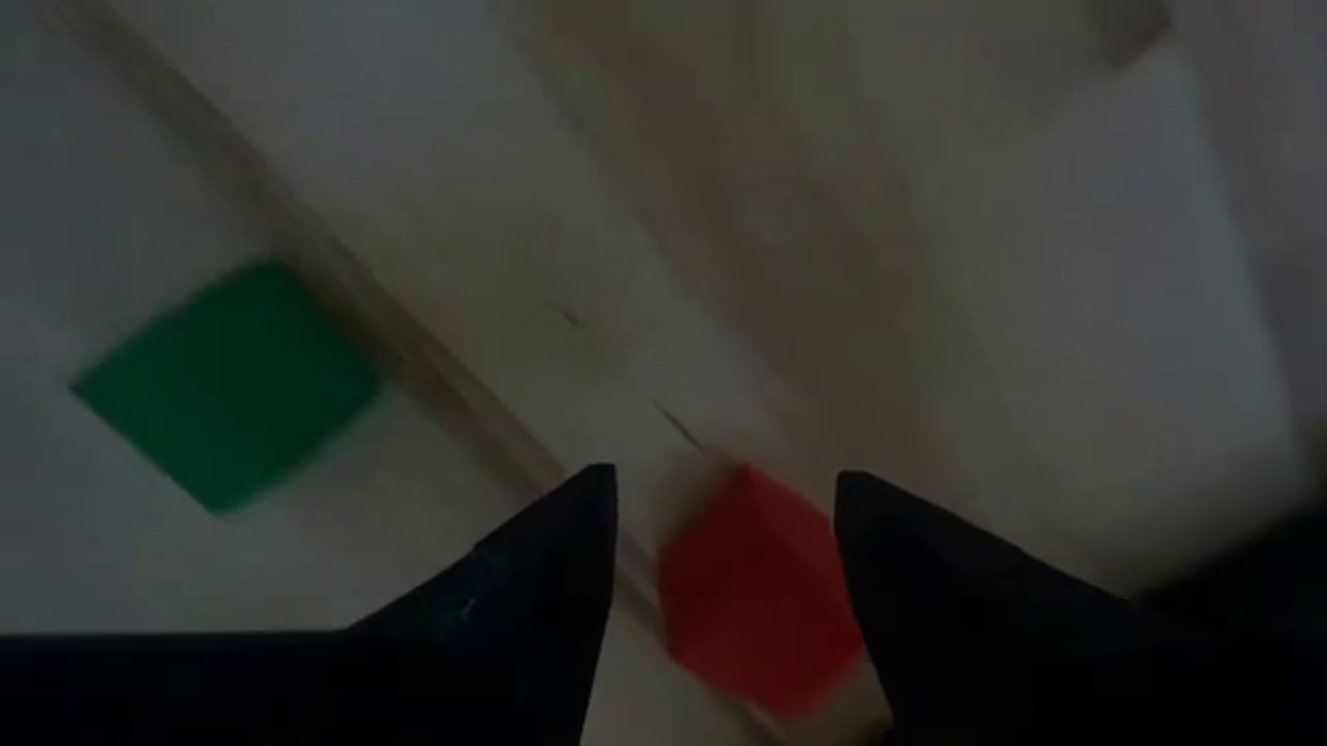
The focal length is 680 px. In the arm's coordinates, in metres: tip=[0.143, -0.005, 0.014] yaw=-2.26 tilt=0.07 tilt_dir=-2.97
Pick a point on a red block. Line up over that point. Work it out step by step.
Red block: at (759, 591)
Spot straight below the gripper: (716, 418)
Gap right in the image ≈ 0.006 m
Gap up in the image ≈ -0.025 m
Image right, in the arm's axes = (cos(yaw), sin(yaw)) = (cos(-2.26), sin(-2.26)) = (-0.636, -0.772)
Image up, in the arm's axes = (-sin(yaw), cos(yaw)) = (0.772, -0.636)
Move = gap right × image right + gap up × image up = 0.006 × (-0.636, -0.772) + (-0.025) × (0.772, -0.636) = (-0.023, 0.011) m
Goal = tip + move = (0.143, -0.005) + (-0.023, 0.011) = (0.120, 0.006) m
Distance to move = √((-0.023)² + 0.011²) = 0.025 m
Already lined up (within 0.02 m)? 0.025 ≥ 0.02, so no
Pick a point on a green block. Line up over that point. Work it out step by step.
Green block: at (222, 382)
Spot straight below the gripper: (716, 418)
Gap right in the image ≈ -0.081 m
Gap up in the image ≈ 0.017 m
Image right, in the arm's axes = (cos(yaw), sin(yaw)) = (cos(-2.26), sin(-2.26)) = (-0.636, -0.772)
Image up, in the arm's axes = (-sin(yaw), cos(yaw)) = (0.772, -0.636)
Move = gap right × image right + gap up × image up = -0.081 × (-0.636, -0.772) + 0.017 × (0.772, -0.636) = (0.065, 0.052) m
Goal = tip + move = (0.143, -0.005) + (0.065, 0.052) = (0.208, 0.047) m
Distance to move = √(0.065² + 0.052²) = 0.083 m
Already lined up (within 0.02 m)? 0.083 ≥ 0.02, so no
